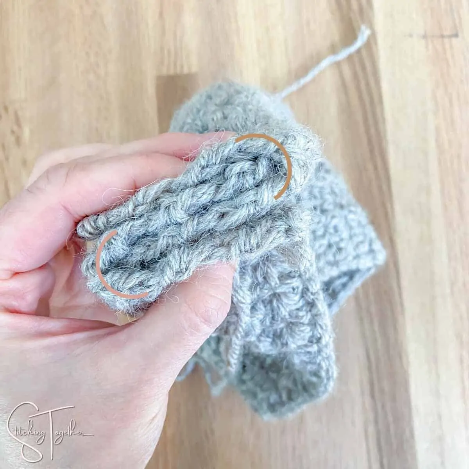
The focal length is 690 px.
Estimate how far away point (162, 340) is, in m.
0.27
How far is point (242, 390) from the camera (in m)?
0.37
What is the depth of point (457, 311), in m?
0.38
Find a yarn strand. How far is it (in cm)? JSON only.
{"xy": [327, 63], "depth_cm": 38.9}
